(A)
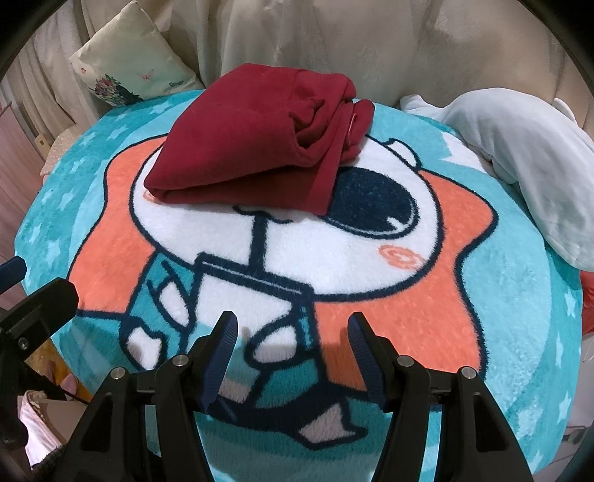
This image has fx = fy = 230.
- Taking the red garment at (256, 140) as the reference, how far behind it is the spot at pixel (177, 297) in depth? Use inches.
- 1.3 inches.
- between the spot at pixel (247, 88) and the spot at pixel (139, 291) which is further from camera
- The spot at pixel (247, 88).
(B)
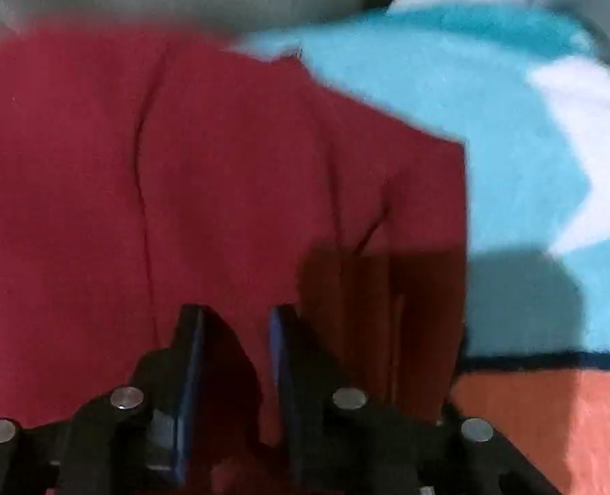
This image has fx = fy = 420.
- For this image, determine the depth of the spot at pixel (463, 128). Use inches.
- 6.2 inches.
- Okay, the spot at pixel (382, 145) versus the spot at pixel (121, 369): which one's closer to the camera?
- The spot at pixel (121, 369).
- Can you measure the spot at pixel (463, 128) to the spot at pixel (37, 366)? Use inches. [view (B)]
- 7.2 inches.
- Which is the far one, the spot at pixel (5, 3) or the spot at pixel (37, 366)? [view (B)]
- The spot at pixel (5, 3).
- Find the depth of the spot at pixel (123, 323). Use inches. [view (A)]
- 6.1 inches.
